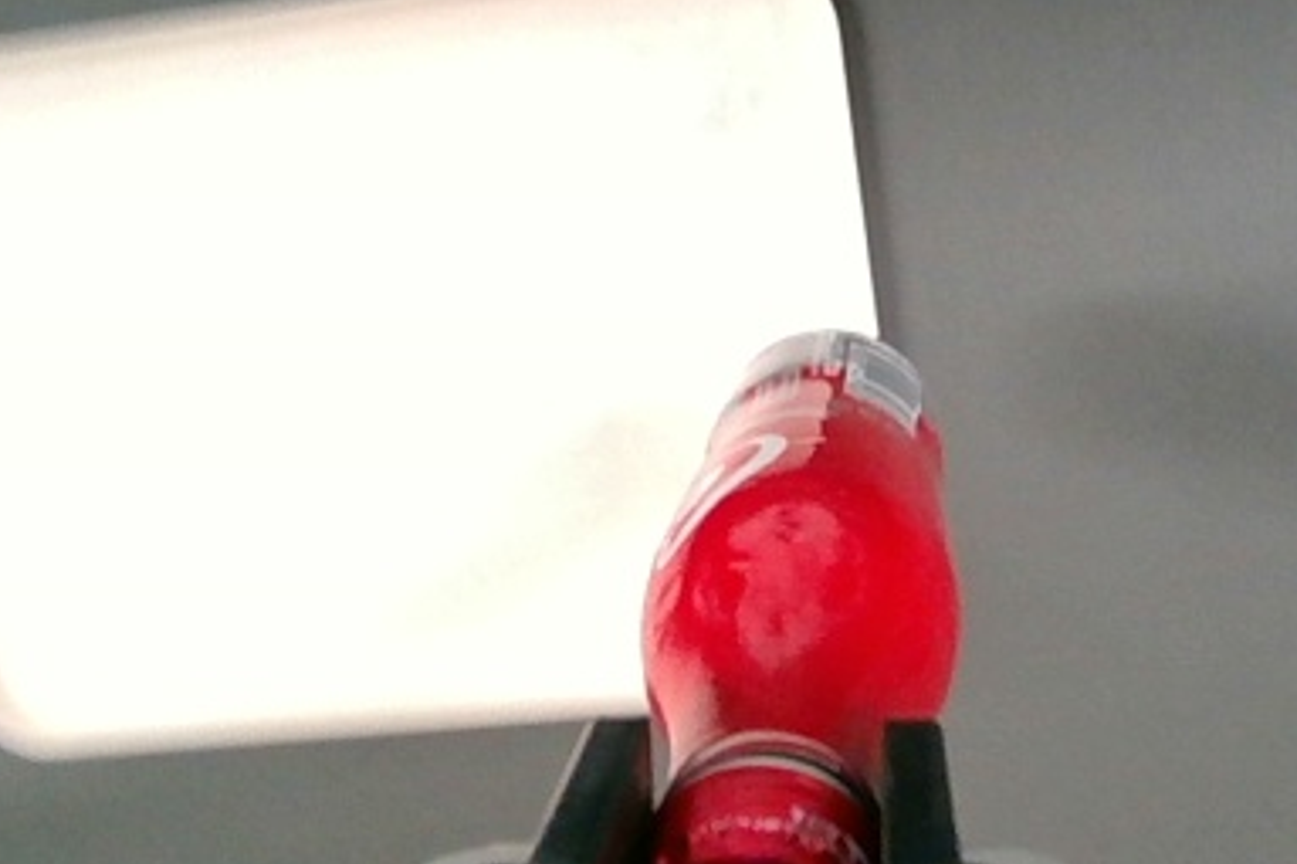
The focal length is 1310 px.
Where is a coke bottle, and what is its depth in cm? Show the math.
Position in the image: (804, 618)
Edge pixels: (650, 691), (948, 697)
Apparent span = √((948 - 650)² + (697 - 691)²) = 298 px
Real span ≈ 4.2 cm
Distance = focal length × real span / apparent span = 1310 × 4.2 / 298 = 18.5 cm
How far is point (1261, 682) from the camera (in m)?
0.479
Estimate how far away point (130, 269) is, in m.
0.475
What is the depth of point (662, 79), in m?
0.448
